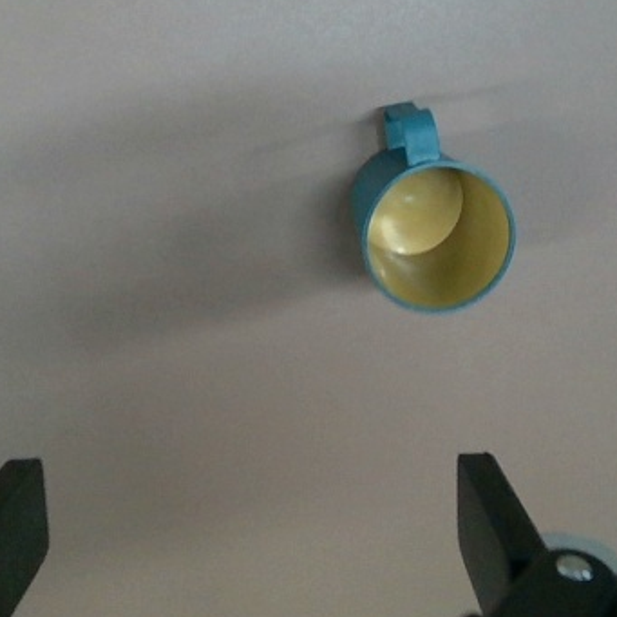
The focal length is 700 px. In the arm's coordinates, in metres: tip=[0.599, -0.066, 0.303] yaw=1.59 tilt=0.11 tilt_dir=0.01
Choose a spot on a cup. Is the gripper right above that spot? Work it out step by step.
Cup: at (431, 216)
Spot straight below the gripper: (279, 196)
Offset right in the picture ≈ 0.101 m
Offset up in the picture ≈ -0.015 m
Picture right, in the arm's axes = (cos(yaw), sin(yaw)) = (cos(1.59), sin(1.59)) = (-0.019, 1.000)
Picture up, in the arm's axes = (-sin(yaw), cos(yaw)) = (-1.000, -0.019)
Move = offset right × picture right + offset up × picture up = 0.101 × (-0.019, 1.000) + (-0.015) × (-1.000, -0.019) = (0.013, 0.101) m
Target = tip + move = (0.599, -0.066) + (0.013, 0.101) = (0.612, 0.035) m
Length of the move = √(0.013² + 0.101²) = 0.102 m
Lined up (within 0.02 m)? 0.102 ≥ 0.02, so no
